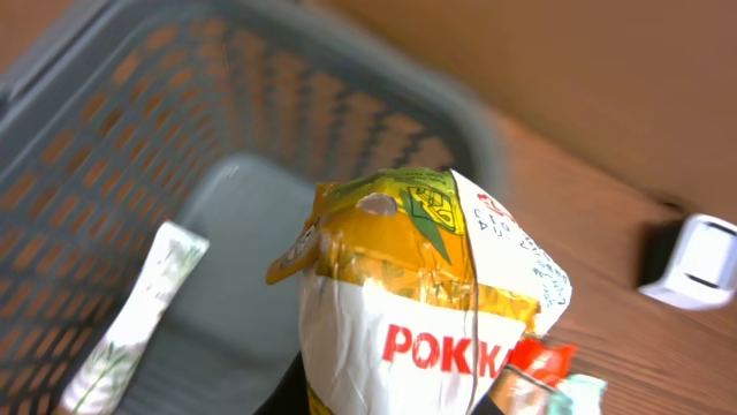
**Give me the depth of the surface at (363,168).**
about 39.4 centimeters

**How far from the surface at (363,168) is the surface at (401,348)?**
about 34.2 centimeters

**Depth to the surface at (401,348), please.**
about 5.8 centimeters

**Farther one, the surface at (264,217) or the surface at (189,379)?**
the surface at (264,217)

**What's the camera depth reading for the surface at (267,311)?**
about 44.6 centimeters

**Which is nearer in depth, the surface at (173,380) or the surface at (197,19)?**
the surface at (197,19)

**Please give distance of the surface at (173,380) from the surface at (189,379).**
about 1.7 centimeters

